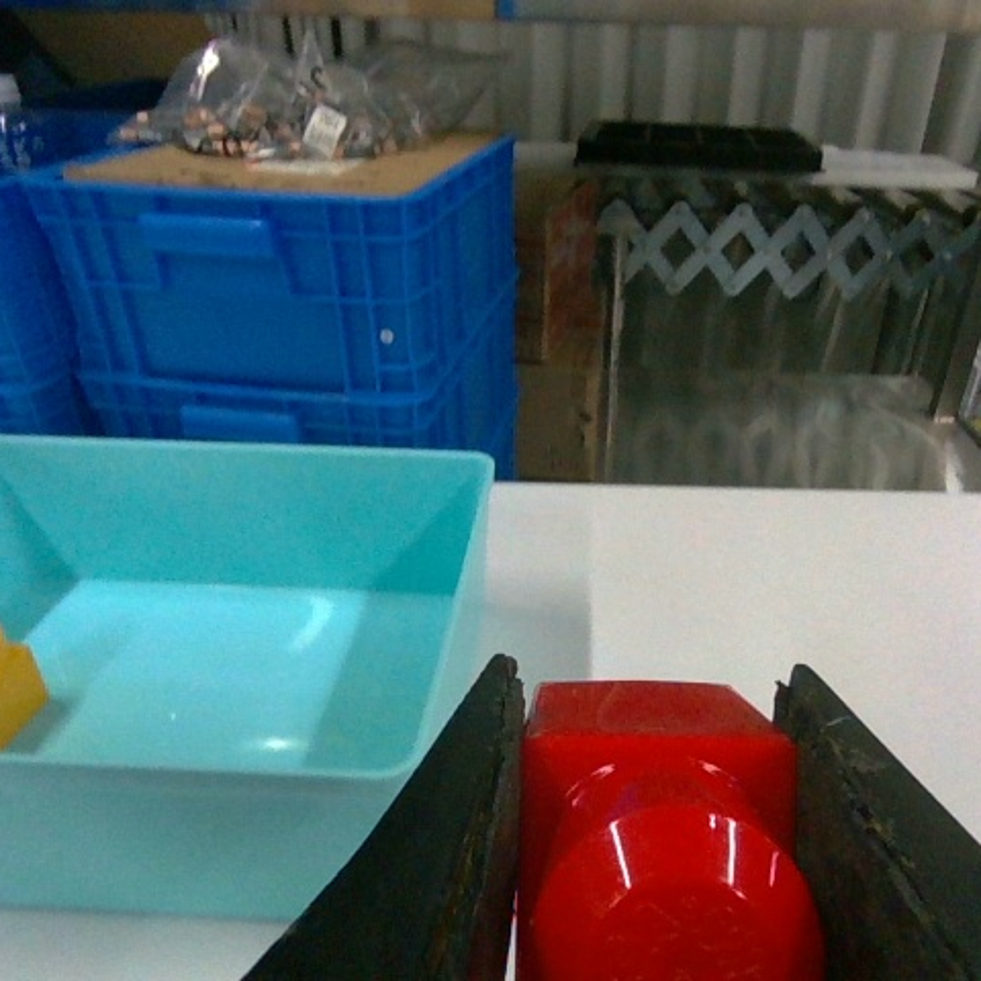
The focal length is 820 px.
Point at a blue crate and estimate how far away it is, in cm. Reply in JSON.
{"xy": [332, 295], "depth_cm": 64.1}
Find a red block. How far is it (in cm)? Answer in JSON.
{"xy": [659, 798], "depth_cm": 7.7}
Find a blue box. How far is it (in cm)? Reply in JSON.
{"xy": [250, 618], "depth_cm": 50.7}
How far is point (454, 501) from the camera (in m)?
0.49
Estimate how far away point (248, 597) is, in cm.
52.2
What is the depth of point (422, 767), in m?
0.08
